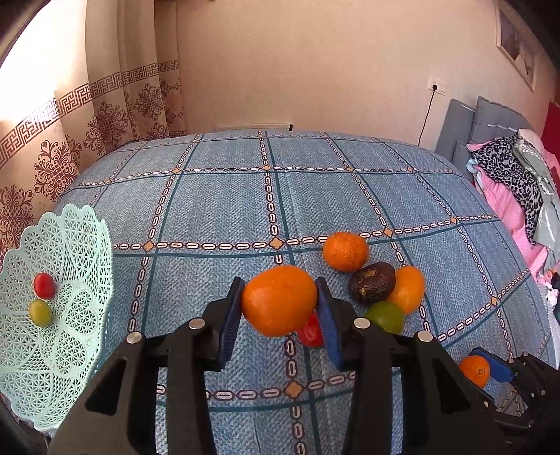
To reach the orange located at x=279, y=300, does the dark wrinkled fruit located at x=372, y=283 need to go left or right, judging by the image? Answer: left
To get the green fruit located at x=384, y=313 over to the orange located at x=279, y=300, would it have to go right or left in the image? Answer: left
Hey, can you tell me if the orange located at x=279, y=300 is narrower than 2 cm? (yes/no) Answer: no
If the gripper picked up the orange located at x=279, y=300, would it bring it closer to the camera or farther from the camera to place it at the dark wrinkled fruit located at x=372, y=283? Answer: farther
